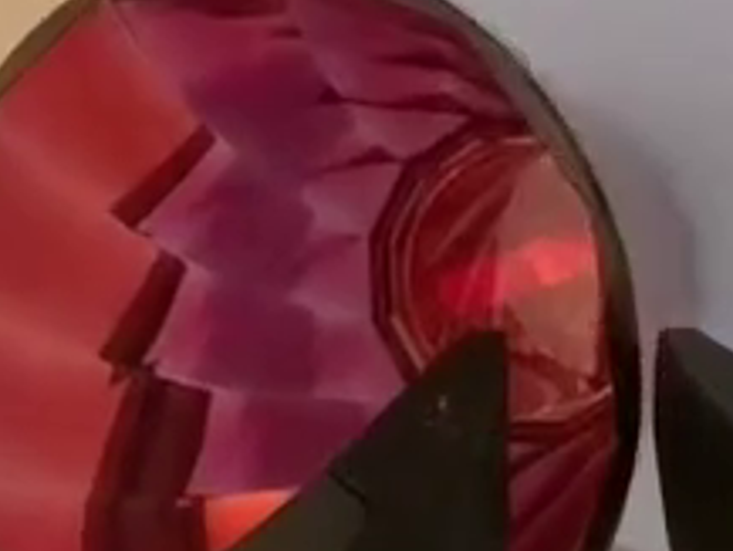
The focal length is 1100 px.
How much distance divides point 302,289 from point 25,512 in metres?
0.042

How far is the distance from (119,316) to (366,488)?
0.241 feet

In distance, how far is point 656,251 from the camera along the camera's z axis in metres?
0.208

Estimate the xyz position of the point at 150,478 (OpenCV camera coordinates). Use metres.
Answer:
(-0.026, 0.025, 0.140)

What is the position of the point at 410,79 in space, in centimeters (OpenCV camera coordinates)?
(0.6, -2.4, 13.2)

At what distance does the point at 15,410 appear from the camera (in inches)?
5.38

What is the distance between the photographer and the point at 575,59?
0.213m

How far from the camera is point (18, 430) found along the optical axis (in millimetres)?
137

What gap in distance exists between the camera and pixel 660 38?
0.672 feet

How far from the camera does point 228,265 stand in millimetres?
141

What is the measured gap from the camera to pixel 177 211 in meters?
0.139

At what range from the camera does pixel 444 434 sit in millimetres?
82

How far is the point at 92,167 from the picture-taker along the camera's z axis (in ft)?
0.445

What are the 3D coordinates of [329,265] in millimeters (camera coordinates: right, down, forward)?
(-4, -1, 142)
